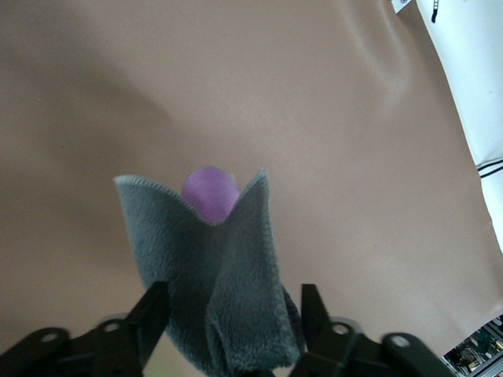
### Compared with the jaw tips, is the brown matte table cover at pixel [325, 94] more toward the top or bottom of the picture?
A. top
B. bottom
A. top

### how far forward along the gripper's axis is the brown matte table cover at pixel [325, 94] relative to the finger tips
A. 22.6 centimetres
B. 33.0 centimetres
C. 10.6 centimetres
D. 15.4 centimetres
B. 33.0 centimetres

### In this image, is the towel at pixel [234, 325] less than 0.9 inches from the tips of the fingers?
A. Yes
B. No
A. Yes

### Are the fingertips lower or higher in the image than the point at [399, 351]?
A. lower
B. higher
B. higher

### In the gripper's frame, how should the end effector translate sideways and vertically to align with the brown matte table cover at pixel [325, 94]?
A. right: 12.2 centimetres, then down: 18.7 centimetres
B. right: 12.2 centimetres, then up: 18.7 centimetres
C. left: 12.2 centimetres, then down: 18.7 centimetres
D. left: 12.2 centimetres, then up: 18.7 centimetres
B. right: 12.2 centimetres, then up: 18.7 centimetres

